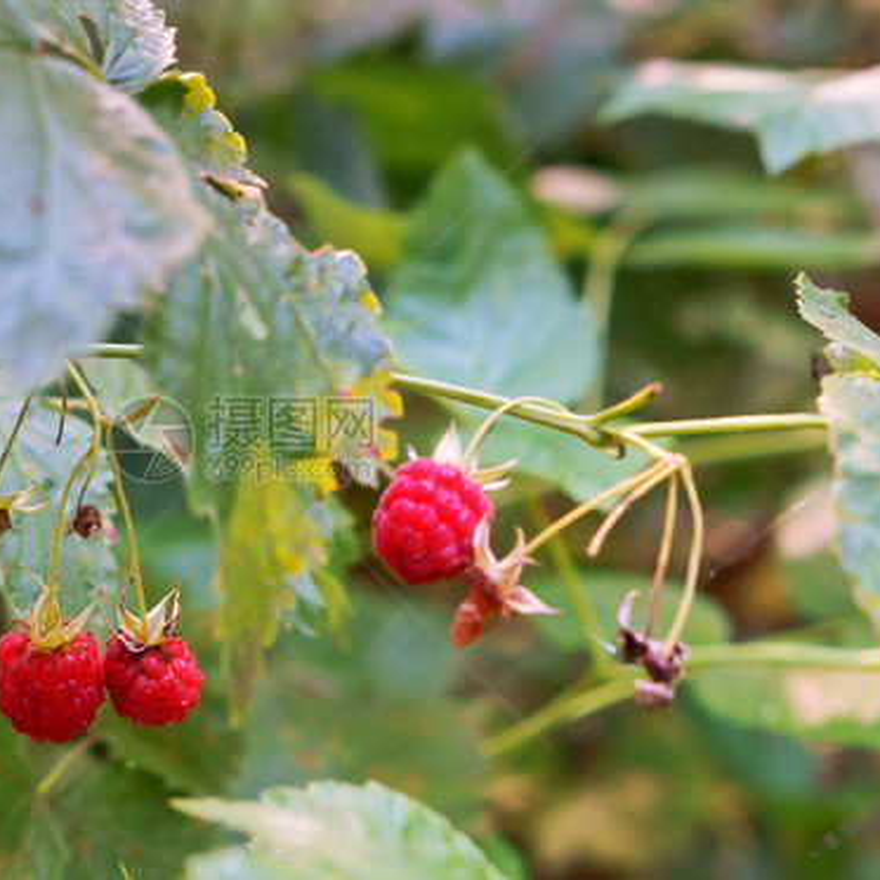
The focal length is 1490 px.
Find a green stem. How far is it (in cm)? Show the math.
Location: (119, 484)
Edge pixels: (71, 362), (147, 624)
Size in pixels = √((147 − 71)² + (624 − 362)²) = 273 px
Actual size ≈ 3.8 cm
Depth = focal length × actual size / size in pixels = 1490 × 3.8 / 273 = 20.7 cm
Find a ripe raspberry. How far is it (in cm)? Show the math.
Location: (430, 520)
Edge pixels: (409, 581), (447, 463)
Size in pixels = √((447 − 409)² + (581 − 463)²) = 124 px
Actual size ≈ 1.7 cm
Depth = focal length × actual size / size in pixels = 1490 × 1.7 / 124 = 20.4 cm
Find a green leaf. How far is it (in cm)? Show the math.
Location: (258, 381)
Edge pixels: (201, 83), (239, 711)
Size in pixels = √((239 − 201)² + (711 − 83)²) = 629 px
Actual size ≈ 7.9 cm
Depth = focal length × actual size / size in pixels = 1490 × 7.9 / 629 = 18.7 cm
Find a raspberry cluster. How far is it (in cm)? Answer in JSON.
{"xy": [83, 680], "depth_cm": 21.0}
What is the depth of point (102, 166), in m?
0.169
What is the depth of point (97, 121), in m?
0.171
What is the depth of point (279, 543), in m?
0.188
